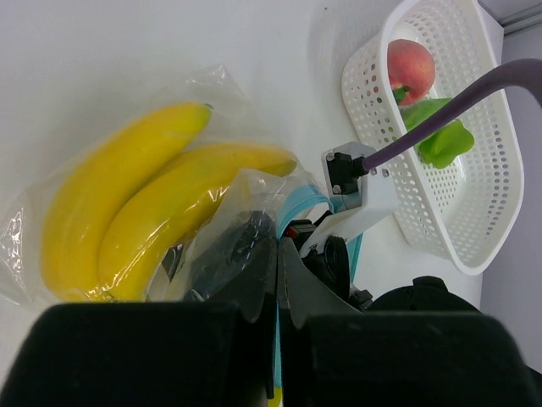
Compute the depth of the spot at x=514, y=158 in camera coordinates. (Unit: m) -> Close to 0.506 meters.
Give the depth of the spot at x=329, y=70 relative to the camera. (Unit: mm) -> Depth: 399 millimeters.
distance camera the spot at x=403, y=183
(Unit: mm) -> I'd estimate 398 millimeters.
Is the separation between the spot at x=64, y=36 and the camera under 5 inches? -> no
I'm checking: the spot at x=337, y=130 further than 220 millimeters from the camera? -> yes
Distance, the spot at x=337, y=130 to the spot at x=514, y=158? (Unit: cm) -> It's about 31.0 centimeters.
